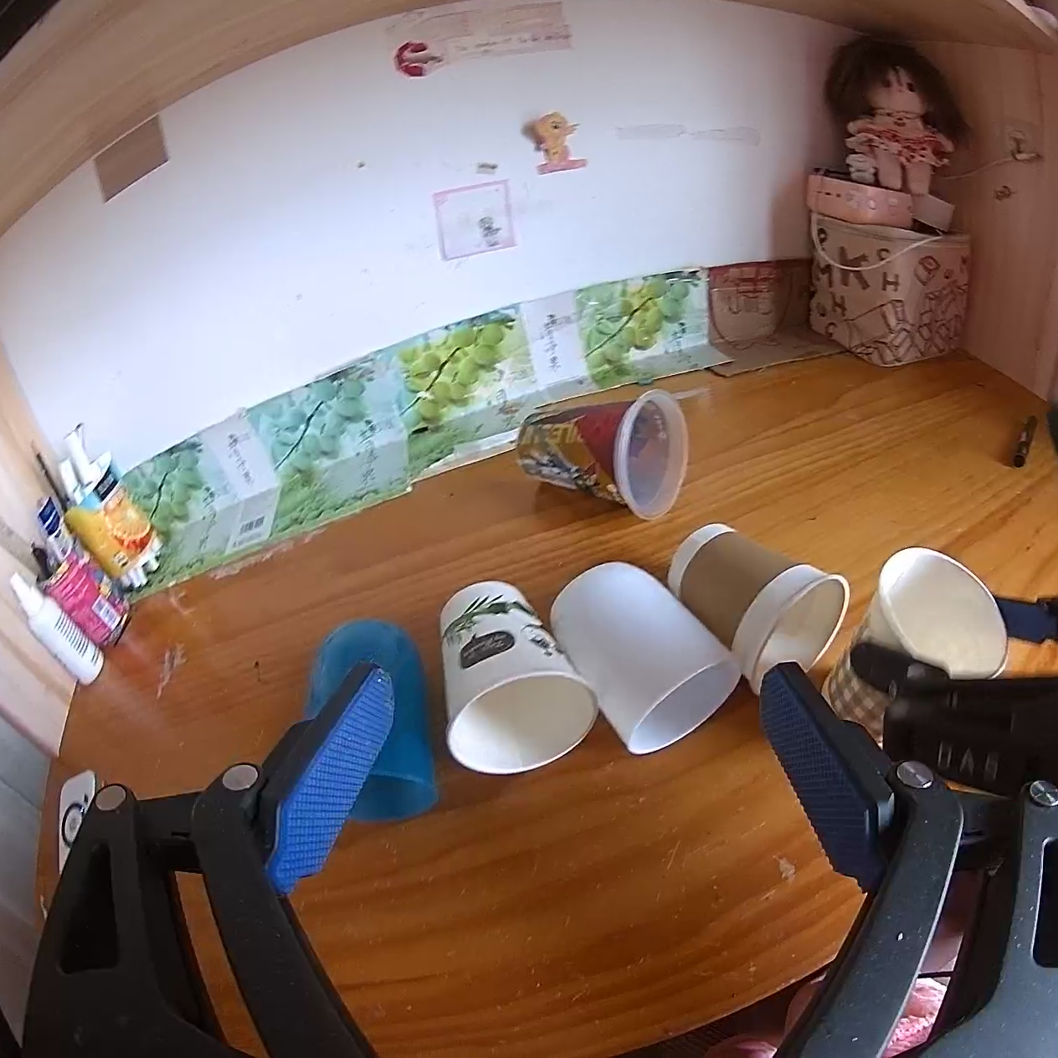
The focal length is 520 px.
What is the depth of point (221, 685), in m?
0.310
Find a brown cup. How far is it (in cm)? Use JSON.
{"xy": [755, 590], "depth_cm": 23.2}
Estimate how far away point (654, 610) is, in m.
0.248
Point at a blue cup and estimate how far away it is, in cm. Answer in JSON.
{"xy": [407, 735], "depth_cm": 22.1}
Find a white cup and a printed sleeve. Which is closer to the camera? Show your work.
White cup: at (638, 657), depth ~ 22.7 cm
Printed sleeve: at (613, 464), depth ~ 32.7 cm
Comparison: 22.7 < 32.7
Answer: white cup
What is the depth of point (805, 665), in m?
0.252
